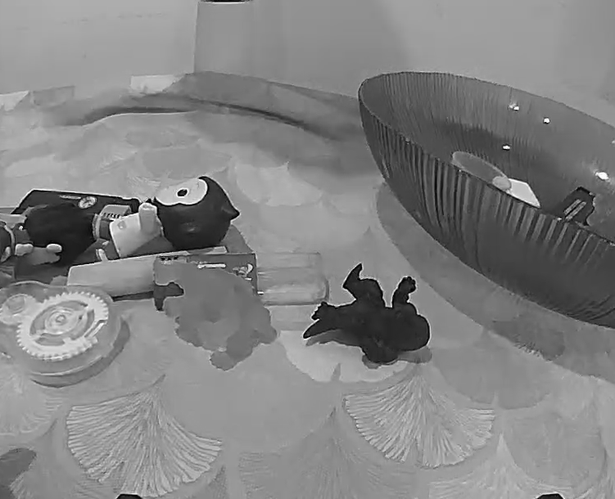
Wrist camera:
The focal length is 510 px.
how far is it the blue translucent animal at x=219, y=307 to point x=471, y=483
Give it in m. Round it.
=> 0.11 m
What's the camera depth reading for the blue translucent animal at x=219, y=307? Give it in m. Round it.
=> 0.19 m
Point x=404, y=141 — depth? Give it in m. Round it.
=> 0.21 m
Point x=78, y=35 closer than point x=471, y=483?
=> nope
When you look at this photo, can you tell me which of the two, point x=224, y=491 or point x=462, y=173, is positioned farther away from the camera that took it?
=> point x=462, y=173
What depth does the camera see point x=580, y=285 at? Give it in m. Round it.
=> 0.18 m
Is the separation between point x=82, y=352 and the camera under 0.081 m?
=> nope
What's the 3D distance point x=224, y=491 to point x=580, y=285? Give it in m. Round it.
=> 0.15 m
